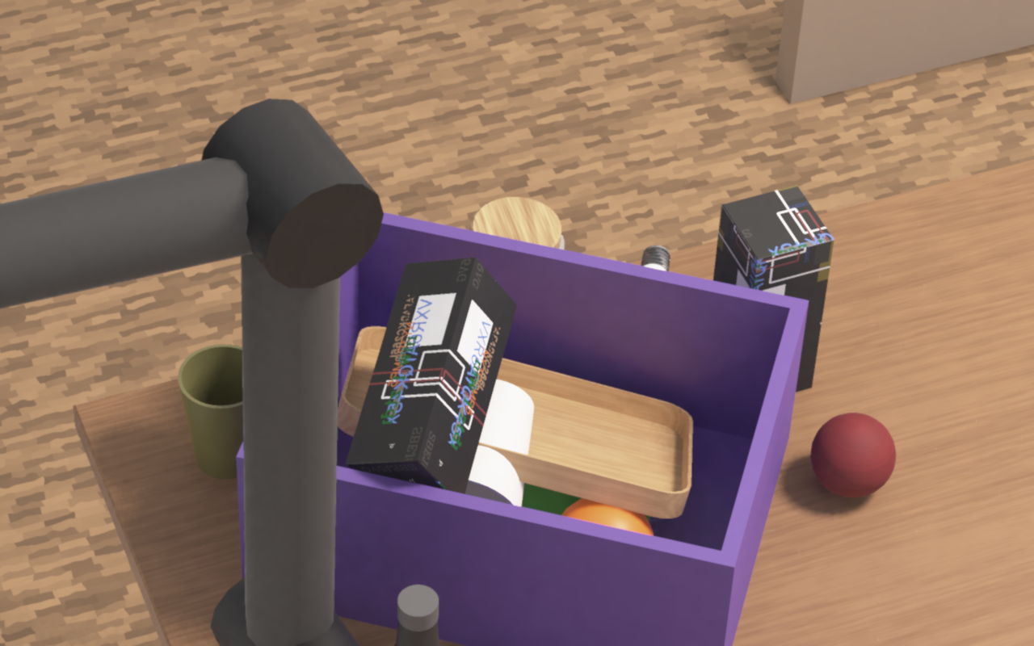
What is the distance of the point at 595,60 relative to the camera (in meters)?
3.98

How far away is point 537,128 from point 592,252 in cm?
23.2

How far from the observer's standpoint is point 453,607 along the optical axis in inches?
96.89

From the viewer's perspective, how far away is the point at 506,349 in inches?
104.67

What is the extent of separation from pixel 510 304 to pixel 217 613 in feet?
1.17

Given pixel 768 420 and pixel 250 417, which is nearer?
pixel 250 417

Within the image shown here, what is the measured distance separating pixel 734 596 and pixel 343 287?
444 mm

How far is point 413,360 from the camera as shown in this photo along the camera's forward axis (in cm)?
242.3

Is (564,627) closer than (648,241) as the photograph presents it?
Yes

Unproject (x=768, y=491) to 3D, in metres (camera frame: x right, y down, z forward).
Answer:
(0.209, 0.140, 2.545)

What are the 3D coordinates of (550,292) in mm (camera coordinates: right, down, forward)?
(28, -26, 2596)

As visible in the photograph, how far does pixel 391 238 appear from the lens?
2600 millimetres

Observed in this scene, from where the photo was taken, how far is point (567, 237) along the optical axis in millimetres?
3744

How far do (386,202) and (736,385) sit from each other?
123.0 centimetres

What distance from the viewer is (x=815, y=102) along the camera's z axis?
3934 mm

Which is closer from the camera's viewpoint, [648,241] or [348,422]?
[348,422]

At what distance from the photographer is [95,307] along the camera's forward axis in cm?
363.4
